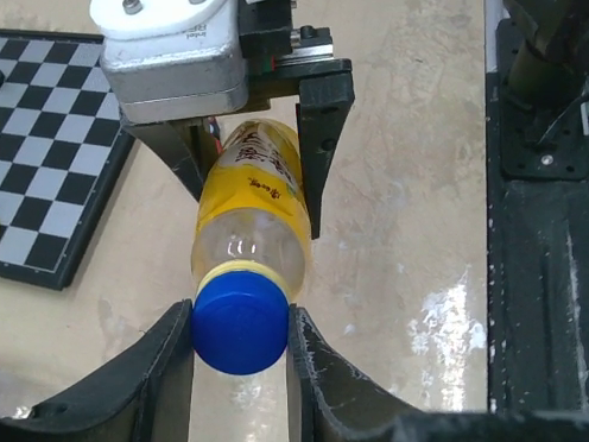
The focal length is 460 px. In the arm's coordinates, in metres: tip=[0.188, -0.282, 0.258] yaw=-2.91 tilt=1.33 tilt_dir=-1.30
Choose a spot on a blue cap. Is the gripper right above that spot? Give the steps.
Blue cap: pixel (240, 317)
Going straight down, the gripper lands at: (239, 315)
Error right in the image: about 0.001 m
Error up in the image: about -0.003 m
Image right, in the arm's axes = (cos(yaw), sin(yaw)) = (cos(-2.91), sin(-2.91)) = (-0.973, -0.230)
Image up, in the arm's axes = (-sin(yaw), cos(yaw)) = (0.230, -0.973)
Move = error right * image right + error up * image up = 0.001 * (-0.973, -0.230) + (-0.003) * (0.230, -0.973) = (-0.002, 0.003) m
Goal = tip + move = (0.188, -0.282) + (-0.002, 0.003) = (0.186, -0.279) m
Length of the move = sqrt((-0.002)^2 + 0.003^2) = 0.004 m
Lined up (within 0.02 m)? 0.004 < 0.02, so yes
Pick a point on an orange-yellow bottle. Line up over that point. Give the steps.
Orange-yellow bottle: pixel (251, 252)
Going straight down, the gripper lands at: (239, 315)
Error right in the image: about 0.002 m
Error up in the image: about 0.025 m
Image right, in the arm's axes = (cos(yaw), sin(yaw)) = (cos(-2.91), sin(-2.91)) = (-0.973, -0.230)
Image up, in the arm's axes = (-sin(yaw), cos(yaw)) = (0.230, -0.973)
Move = error right * image right + error up * image up = 0.002 * (-0.973, -0.230) + 0.025 * (0.230, -0.973) = (0.004, -0.025) m
Goal = tip + move = (0.188, -0.282) + (0.004, -0.025) = (0.192, -0.307) m
Length of the move = sqrt(0.004^2 + (-0.025)^2) = 0.025 m
Already lined up (within 0.02 m)? 0.025 >= 0.02, so no
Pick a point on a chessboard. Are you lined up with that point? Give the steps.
Chessboard: pixel (32, 151)
Going straight down, the gripper lands at: (239, 315)
Error right in the image: about -0.277 m
Error up in the image: about 0.269 m
Image right, in the arm's axes = (cos(yaw), sin(yaw)) = (cos(-2.91), sin(-2.91)) = (-0.973, -0.230)
Image up, in the arm's axes = (-sin(yaw), cos(yaw)) = (0.230, -0.973)
Move = error right * image right + error up * image up = -0.277 * (-0.973, -0.230) + 0.269 * (0.230, -0.973) = (0.331, -0.198) m
Goal = tip + move = (0.188, -0.282) + (0.331, -0.198) = (0.519, -0.480) m
Length of the move = sqrt(0.331^2 + (-0.198)^2) = 0.386 m
Lined up (within 0.02 m)? 0.386 >= 0.02, so no
